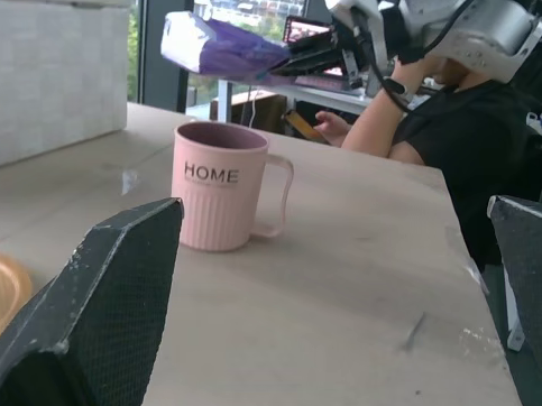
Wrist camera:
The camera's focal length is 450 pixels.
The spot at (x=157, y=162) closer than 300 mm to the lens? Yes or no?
no
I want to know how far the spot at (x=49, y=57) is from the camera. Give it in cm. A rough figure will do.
Looks like 49 cm.
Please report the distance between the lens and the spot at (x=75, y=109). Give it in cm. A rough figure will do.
That's 55 cm.
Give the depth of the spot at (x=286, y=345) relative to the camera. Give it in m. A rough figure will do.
I'd estimate 0.29 m.
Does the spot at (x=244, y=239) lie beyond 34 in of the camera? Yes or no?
no
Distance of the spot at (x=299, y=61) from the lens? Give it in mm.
Close to 412 mm.
